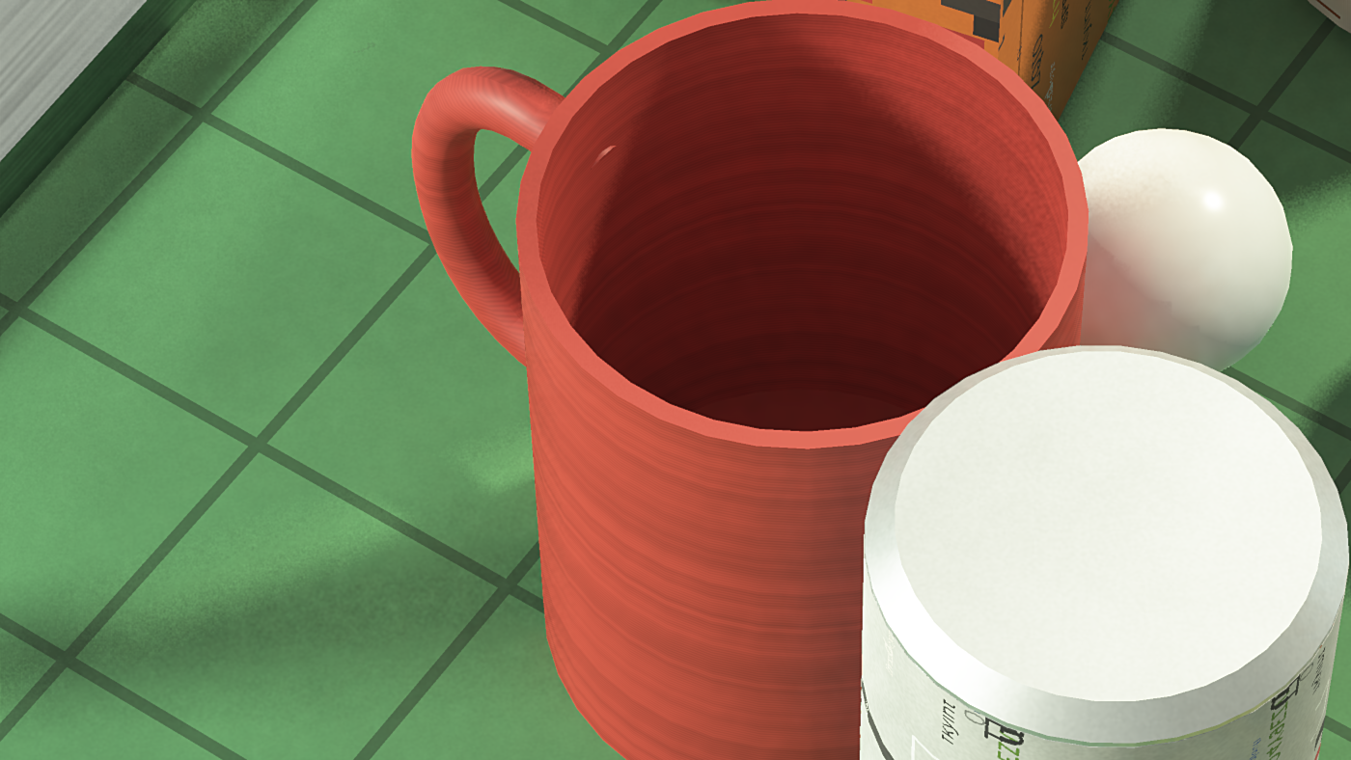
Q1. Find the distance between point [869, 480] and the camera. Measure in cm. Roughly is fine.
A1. The z-distance from the camera to point [869, 480] is 72 cm.

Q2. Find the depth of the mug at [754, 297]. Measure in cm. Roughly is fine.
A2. Looking through the camera, the mug at [754, 297] is about 82 cm away.

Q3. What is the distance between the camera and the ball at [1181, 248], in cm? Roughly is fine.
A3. Relative to the camera, the ball at [1181, 248] sits at a depth of 81 cm.

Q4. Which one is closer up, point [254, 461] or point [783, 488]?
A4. Of point [254, 461] and point [783, 488], nearest the camera position is point [783, 488].

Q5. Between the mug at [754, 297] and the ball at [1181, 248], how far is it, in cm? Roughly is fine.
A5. Taking depth into account, the ball at [1181, 248] and the mug at [754, 297] are 7 cm apart.

